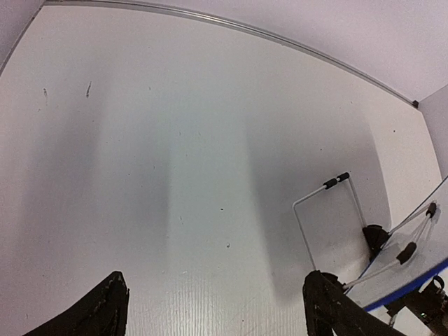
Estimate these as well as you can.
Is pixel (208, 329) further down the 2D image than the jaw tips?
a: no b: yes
b
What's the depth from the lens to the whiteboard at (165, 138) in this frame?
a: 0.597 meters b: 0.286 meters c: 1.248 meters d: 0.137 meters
b
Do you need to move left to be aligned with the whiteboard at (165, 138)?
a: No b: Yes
b
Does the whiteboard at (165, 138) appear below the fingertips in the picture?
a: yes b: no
b
